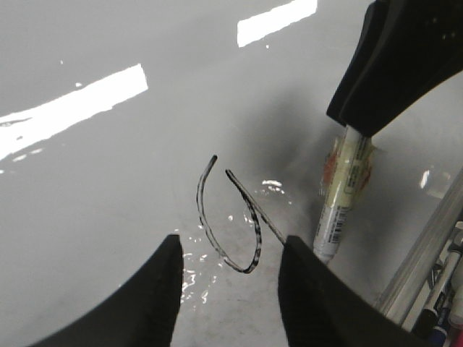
from the fingertips, is the rail at 427,253 under 52 cm away
Yes.
The marker at 336,217 is on the left or the right of the end effector?
right
Would moving the gripper 5.5 cm in its pointing direction leave it still before the marker at 336,217?
Yes.
